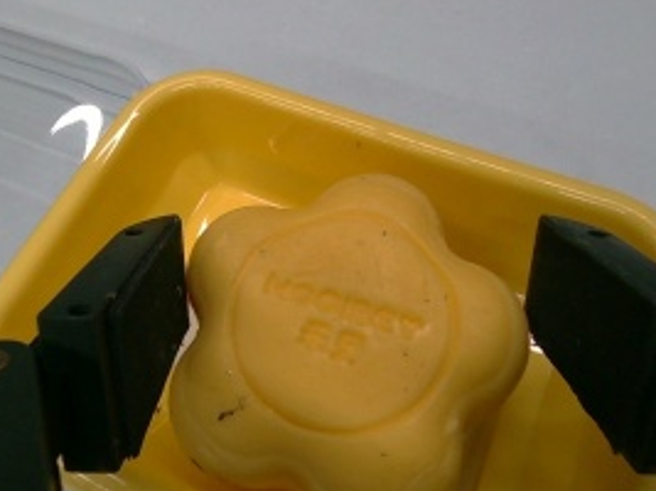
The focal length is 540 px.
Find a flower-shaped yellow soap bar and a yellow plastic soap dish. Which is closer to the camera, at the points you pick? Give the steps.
Flower-shaped yellow soap bar: pixel (350, 362), depth ~ 8.5 cm
Yellow plastic soap dish: pixel (219, 143), depth ~ 13.9 cm
Compare the depths: 8.5 < 13.9
Closer to the camera: flower-shaped yellow soap bar
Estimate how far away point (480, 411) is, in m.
0.09
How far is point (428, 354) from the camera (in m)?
0.09
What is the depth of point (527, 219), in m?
0.12
